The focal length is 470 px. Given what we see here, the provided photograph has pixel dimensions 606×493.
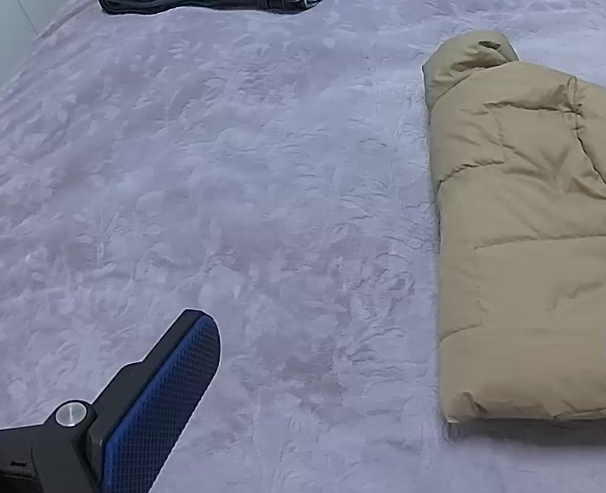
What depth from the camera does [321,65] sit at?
0.522m

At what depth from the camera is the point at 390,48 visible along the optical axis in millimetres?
520

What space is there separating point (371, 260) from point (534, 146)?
0.557 feet

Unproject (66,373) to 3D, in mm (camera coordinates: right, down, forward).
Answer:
(-235, 127, 404)

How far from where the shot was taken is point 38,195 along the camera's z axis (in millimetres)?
525

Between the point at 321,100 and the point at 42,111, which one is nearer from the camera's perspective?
the point at 321,100

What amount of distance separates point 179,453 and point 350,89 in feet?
1.322

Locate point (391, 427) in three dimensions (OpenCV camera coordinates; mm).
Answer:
(61, 139, 334)

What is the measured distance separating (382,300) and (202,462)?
0.664 feet

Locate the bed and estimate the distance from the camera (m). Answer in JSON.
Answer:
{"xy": [105, 154], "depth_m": 0.532}

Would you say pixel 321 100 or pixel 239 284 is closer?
pixel 239 284

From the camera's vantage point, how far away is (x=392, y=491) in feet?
1.003

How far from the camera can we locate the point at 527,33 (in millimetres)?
499

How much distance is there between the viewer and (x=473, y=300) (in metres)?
0.292

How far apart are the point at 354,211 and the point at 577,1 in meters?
0.472

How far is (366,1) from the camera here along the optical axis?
58.2cm

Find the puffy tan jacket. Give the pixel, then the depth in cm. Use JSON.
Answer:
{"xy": [576, 238], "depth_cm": 27.5}

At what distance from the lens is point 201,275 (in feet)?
1.413

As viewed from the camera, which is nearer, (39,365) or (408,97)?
(39,365)
